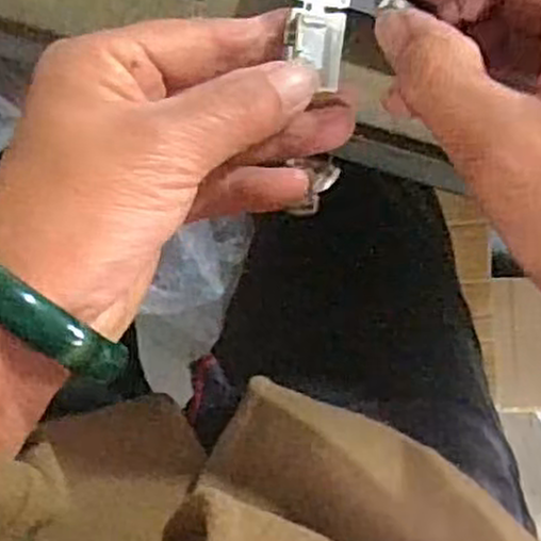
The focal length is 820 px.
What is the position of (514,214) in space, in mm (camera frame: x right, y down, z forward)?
(65, -15, 222)

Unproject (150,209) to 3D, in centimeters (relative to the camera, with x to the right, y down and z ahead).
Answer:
(-3.3, -1.7, 22.4)

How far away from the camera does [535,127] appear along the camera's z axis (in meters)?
0.21

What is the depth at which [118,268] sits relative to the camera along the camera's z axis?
0.23 m

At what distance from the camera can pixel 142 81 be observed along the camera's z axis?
0.802 ft

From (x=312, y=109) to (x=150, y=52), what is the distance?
0.06m

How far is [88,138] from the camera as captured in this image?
22.1 cm

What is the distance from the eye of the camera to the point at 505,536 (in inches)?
16.01

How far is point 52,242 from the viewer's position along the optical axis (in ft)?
0.70

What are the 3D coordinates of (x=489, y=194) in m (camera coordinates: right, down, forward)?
(0.059, -0.021, 0.224)

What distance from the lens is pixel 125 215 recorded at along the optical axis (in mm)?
220

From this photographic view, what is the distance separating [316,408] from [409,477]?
5.4 cm

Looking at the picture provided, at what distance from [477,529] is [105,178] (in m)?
0.26

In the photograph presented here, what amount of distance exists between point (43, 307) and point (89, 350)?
0.02 meters

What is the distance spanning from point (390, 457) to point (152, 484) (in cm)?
11.9

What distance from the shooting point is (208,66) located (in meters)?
0.26

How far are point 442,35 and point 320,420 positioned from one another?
0.22 m

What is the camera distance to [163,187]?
0.738ft
